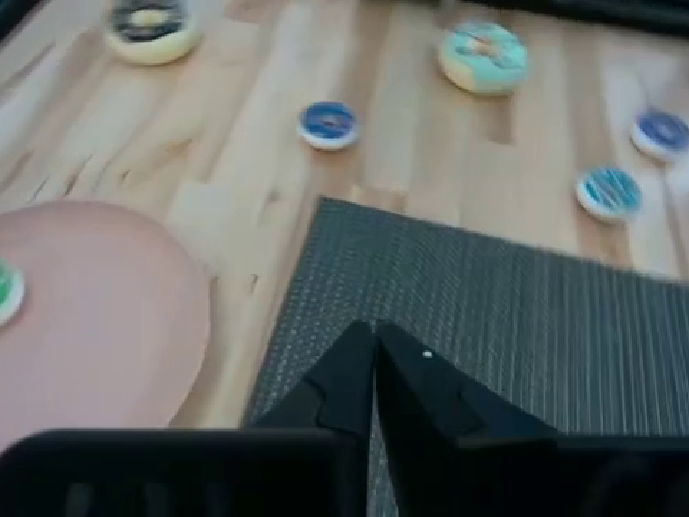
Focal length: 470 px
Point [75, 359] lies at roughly 27.6 centimeters from the camera.
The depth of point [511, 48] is 44.1 centimeters.
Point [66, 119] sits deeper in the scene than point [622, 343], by 6.7 centimeters.
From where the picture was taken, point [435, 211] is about 36.6 centimeters away.
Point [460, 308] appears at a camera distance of 32.2 centimeters.
